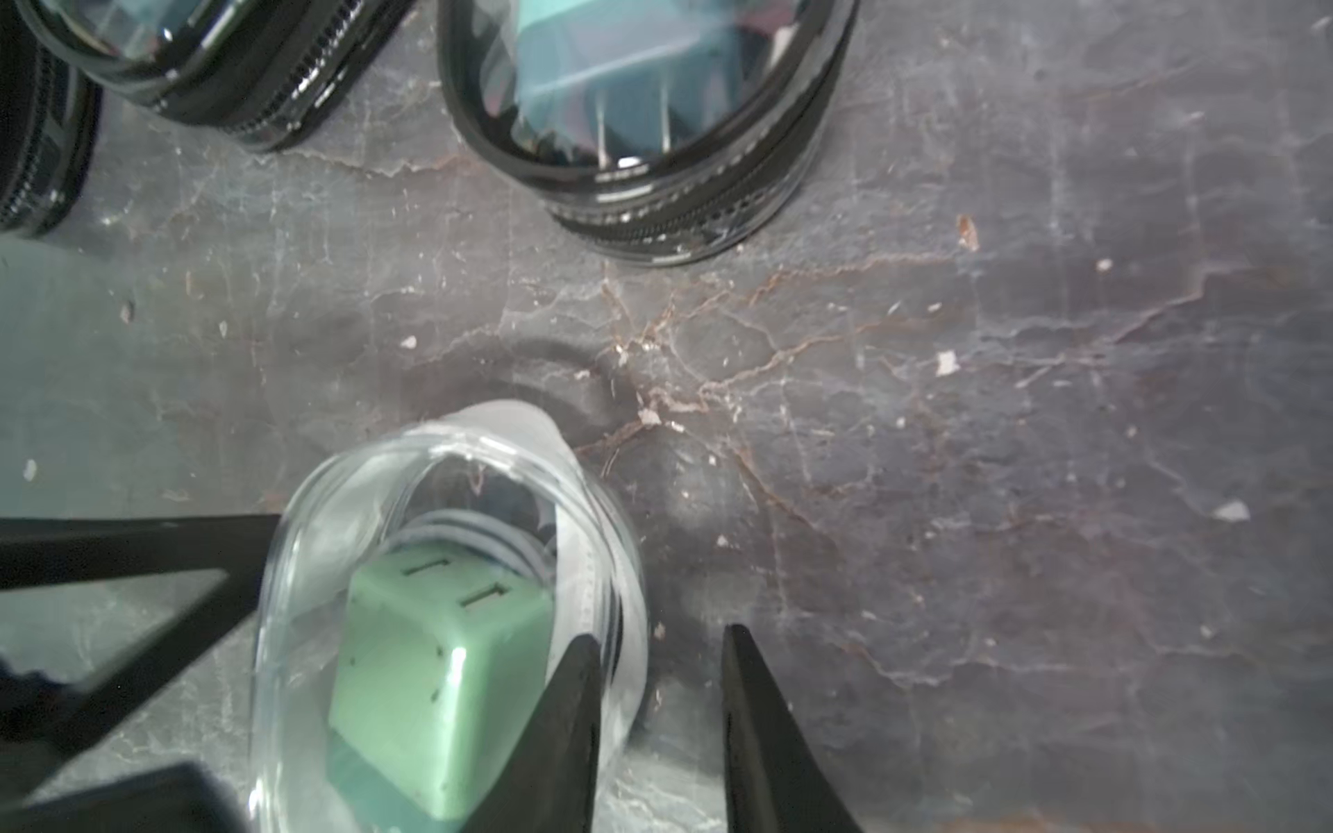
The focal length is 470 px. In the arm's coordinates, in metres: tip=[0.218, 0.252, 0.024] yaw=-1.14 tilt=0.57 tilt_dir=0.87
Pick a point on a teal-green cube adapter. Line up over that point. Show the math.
Teal-green cube adapter: at (433, 670)
Where the gripper would land: (675, 636)
Offset right in the image ≈ -0.038 m
Offset up in the image ≈ 0.004 m
Image right, in the arm's axes = (cos(yaw), sin(yaw)) = (cos(-1.14), sin(-1.14)) = (0.418, -0.909)
Image up, in the arm's axes = (-sin(yaw), cos(yaw)) = (0.909, 0.418)
Move = offset right × image right + offset up × image up = -0.038 × (0.418, -0.909) + 0.004 × (0.909, 0.418) = (-0.012, 0.036) m
Goal = tip + move = (0.218, 0.252) + (-0.012, 0.036) = (0.206, 0.288) m
Length of the move = √((-0.012)² + 0.036²) = 0.038 m
Already lined up (within 0.02 m)? 0.038 ≥ 0.02, so no
